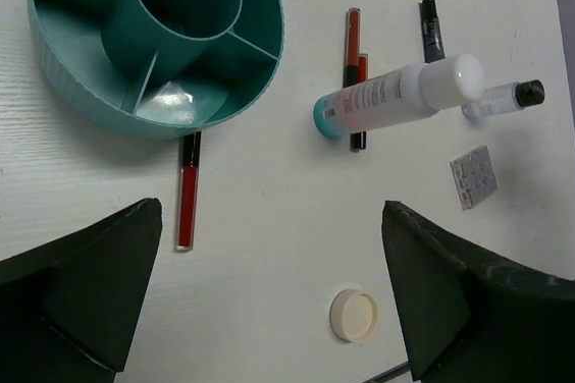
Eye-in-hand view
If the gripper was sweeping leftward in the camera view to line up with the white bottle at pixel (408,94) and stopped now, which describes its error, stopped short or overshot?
overshot

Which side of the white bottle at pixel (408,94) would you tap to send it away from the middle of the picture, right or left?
left

